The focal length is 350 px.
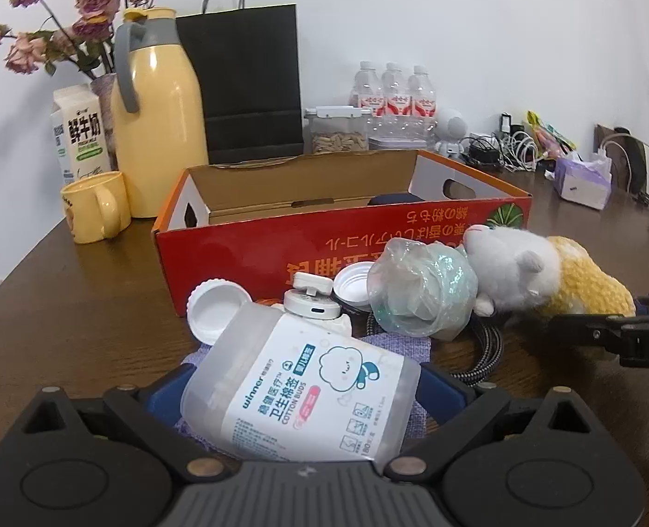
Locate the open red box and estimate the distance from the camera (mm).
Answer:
(264, 245), 233 mm

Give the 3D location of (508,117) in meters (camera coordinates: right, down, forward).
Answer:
(0.490, -0.392, 0.767)

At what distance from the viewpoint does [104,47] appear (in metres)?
0.413

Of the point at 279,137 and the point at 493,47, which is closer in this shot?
the point at 279,137

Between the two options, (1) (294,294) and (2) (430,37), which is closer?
(1) (294,294)

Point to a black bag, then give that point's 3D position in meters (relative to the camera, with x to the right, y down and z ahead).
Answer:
(246, 83), at (-0.131, -0.313, 0.530)

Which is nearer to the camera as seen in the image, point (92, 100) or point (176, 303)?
point (176, 303)

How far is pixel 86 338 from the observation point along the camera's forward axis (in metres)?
0.220

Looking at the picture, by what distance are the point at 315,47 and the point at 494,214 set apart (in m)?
0.557

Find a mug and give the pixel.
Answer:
[95,208]

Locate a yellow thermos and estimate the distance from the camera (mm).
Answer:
(157, 111), 390 mm

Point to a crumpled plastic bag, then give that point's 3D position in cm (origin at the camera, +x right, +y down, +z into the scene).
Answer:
(422, 291), at (5.2, 1.4, 17.7)

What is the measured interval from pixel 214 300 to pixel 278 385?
0.095 metres

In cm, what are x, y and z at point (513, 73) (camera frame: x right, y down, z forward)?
(51.7, -52.1, 73.8)

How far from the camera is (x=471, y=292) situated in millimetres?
182

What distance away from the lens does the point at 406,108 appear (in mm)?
676

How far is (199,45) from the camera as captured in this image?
0.485 meters

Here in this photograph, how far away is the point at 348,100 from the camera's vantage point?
2.271 ft

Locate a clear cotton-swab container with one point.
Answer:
(311, 389)

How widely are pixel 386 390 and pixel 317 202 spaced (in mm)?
365

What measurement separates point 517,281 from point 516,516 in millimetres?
164

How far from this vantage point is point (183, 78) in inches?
15.91

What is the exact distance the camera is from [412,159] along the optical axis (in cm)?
47.7
